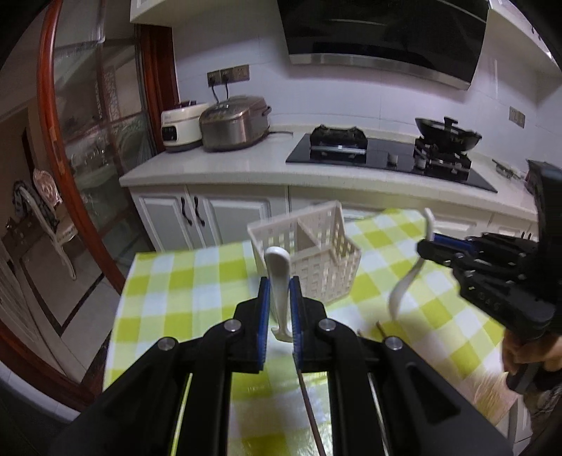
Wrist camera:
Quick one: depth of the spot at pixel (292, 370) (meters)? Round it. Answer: 0.26
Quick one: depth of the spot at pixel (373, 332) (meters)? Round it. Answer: 0.30
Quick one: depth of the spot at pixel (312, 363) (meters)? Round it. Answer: 0.06
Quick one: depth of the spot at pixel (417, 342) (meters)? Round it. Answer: 0.27
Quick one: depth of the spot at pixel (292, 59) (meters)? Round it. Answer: 0.77
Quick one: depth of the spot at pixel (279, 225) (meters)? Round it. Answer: 0.31
